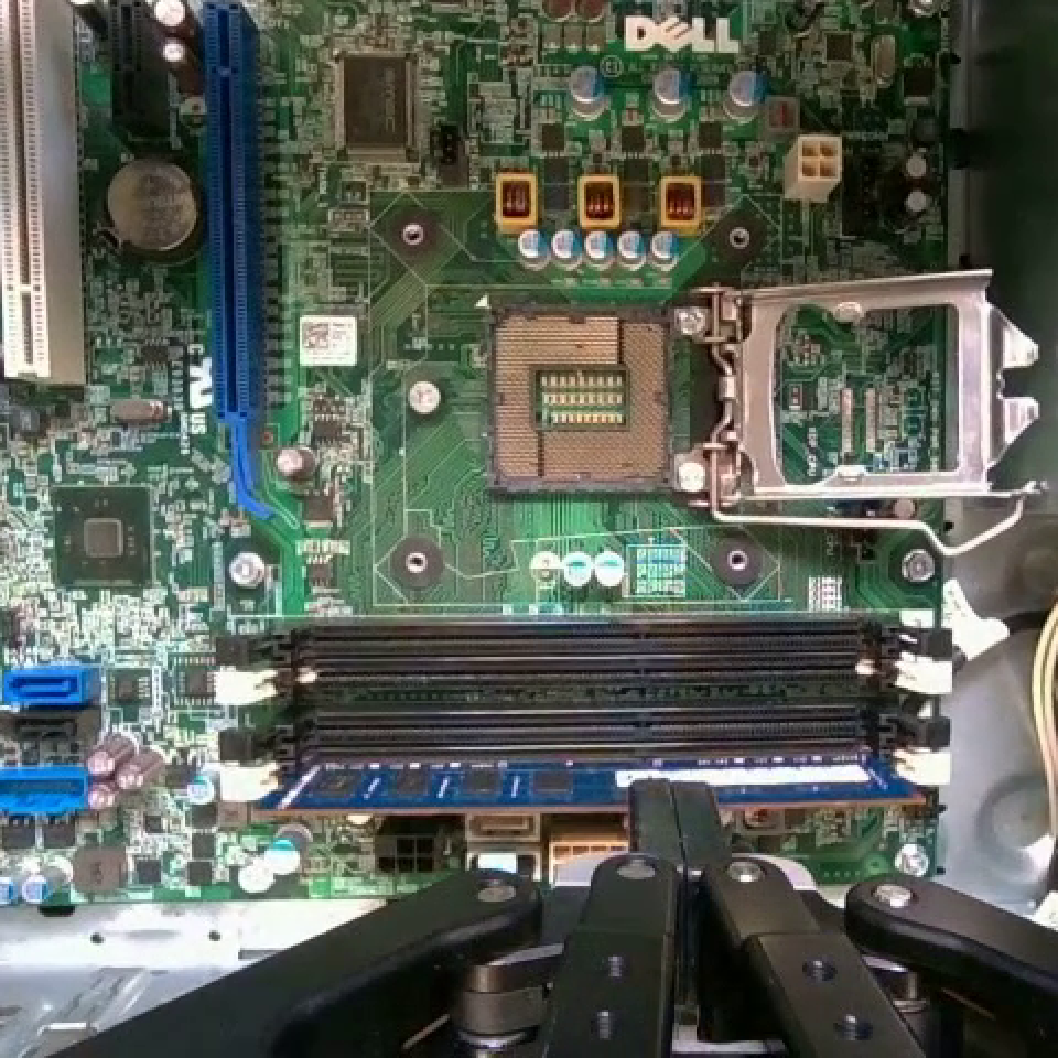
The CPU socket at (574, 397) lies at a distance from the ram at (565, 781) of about 8.6 centimeters.
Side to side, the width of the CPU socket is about 4.1 centimeters.
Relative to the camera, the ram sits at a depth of 18.5 centimeters.
